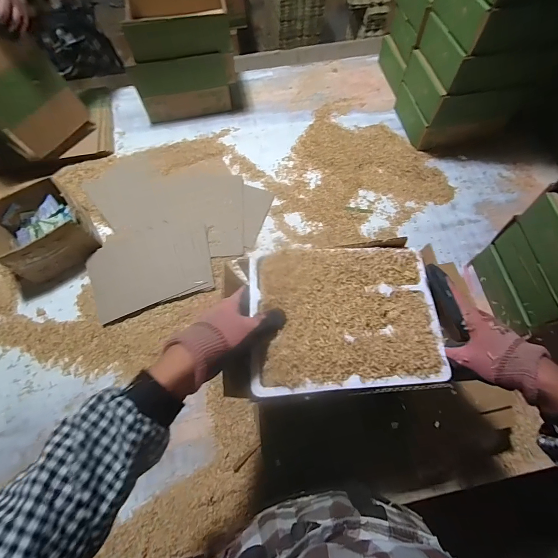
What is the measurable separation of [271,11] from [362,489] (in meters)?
2.443

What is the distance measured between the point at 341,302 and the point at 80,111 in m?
0.950

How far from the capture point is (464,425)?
0.652 m

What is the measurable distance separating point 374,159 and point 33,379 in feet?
3.136

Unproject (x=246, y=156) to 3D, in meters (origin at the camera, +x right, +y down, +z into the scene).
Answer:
(-0.090, -0.349, 0.937)

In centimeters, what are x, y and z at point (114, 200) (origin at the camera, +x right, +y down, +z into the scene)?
(-42.7, -20.7, 88.1)

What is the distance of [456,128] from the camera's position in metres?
1.036

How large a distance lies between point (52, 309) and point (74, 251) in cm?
13.9

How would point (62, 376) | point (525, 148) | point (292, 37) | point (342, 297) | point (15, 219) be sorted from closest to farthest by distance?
point (342, 297), point (62, 376), point (15, 219), point (525, 148), point (292, 37)

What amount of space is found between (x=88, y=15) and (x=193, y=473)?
4.494 ft

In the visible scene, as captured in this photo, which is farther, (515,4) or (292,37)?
(292,37)

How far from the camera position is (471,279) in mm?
767

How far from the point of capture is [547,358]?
1.130 ft

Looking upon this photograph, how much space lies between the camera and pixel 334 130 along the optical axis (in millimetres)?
942

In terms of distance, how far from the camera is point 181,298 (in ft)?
2.546

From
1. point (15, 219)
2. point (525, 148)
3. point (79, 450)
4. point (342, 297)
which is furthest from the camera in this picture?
point (525, 148)

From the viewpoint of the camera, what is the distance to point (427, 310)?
0.433 meters

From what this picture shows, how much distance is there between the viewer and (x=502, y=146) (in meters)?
0.965

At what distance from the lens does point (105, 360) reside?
0.723m

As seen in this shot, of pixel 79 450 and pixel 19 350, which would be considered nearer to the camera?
pixel 79 450

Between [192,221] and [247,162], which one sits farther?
[247,162]

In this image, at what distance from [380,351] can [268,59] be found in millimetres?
1222

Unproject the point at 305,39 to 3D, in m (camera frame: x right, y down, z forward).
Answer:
(0.169, -1.547, 2.091)
